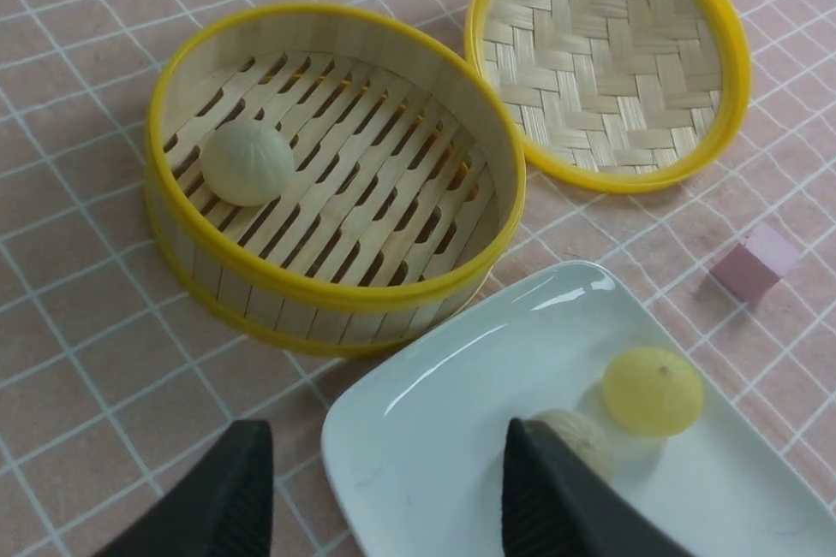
**Question:** One statement says the small pink cube at (762, 257) is right of the image centre; another says it is left. Which should be rejected, the first or the second?
**Answer:** the second

**Question:** To remove the small pink cube at (762, 257) from the shot by discarding one half, left or right, which half goes?
**Answer:** right

**Question:** If told to leave out the wider object, which of the steamer basket at (332, 269) or the small pink cube at (762, 257) would you keep?
**Answer:** the small pink cube

